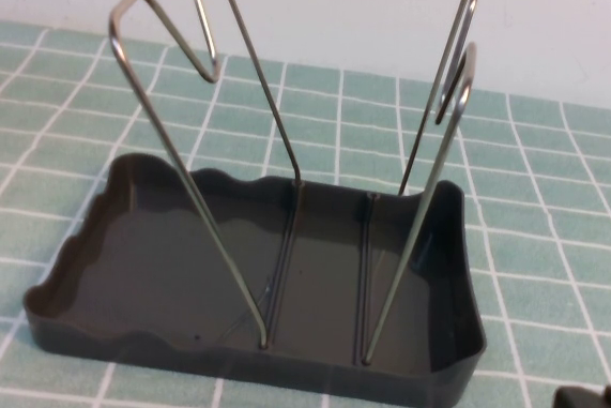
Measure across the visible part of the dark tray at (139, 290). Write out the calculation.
Actual span ≈ 27.1 cm
Edge pixels: (68, 240), (474, 300)
Span in the image = √((474 − 68)² + (300 − 240)²) = 410 px
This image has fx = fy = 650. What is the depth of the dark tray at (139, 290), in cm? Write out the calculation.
Depth = focal length × actual span ÷ span in the image = 650 × 27.1 ÷ 410 = 43.0 cm
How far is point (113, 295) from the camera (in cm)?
41.9
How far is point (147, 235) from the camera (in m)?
0.463
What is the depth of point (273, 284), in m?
0.448
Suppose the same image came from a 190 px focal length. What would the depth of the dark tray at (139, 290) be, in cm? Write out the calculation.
Depth = focal length × actual span ÷ span in the image = 190 × 27.1 ÷ 410 = 12.6 cm
